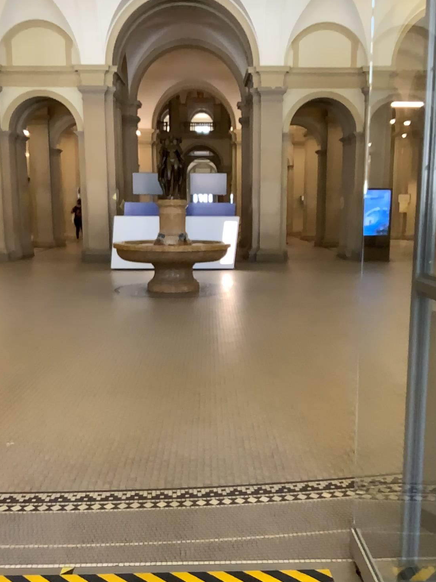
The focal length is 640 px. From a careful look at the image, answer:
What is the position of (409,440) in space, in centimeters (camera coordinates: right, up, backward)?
(73, -57, -241)

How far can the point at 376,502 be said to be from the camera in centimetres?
304

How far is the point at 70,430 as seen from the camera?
13.1ft

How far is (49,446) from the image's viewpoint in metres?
3.74

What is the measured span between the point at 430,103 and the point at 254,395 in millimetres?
2950

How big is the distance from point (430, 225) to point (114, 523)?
6.08 ft

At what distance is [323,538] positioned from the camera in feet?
8.87

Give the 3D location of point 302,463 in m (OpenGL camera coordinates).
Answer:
(0.47, -0.95, -3.49)

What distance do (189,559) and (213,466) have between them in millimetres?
915

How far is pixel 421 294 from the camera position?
2.25m

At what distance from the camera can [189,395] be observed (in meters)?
4.73

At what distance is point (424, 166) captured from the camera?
7.33 feet

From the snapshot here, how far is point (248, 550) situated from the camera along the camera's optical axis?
2.62 metres

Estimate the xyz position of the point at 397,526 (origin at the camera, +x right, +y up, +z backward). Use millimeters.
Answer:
(795, -1041, -2788)

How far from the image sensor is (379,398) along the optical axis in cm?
466
